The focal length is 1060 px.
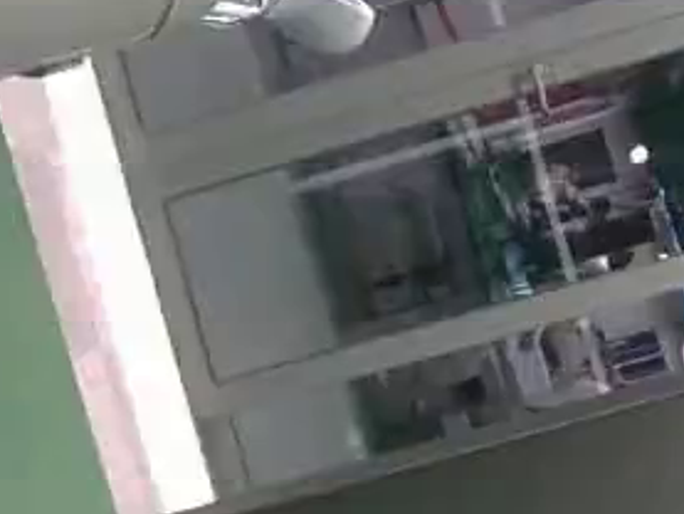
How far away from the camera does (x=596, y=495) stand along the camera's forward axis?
1.149ft

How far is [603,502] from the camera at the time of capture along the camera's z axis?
13.76 inches

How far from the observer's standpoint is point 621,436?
0.348 m

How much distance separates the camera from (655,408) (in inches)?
13.57

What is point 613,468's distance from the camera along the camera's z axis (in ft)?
1.144

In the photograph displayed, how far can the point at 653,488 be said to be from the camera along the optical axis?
346mm

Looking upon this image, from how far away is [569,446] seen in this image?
352 mm
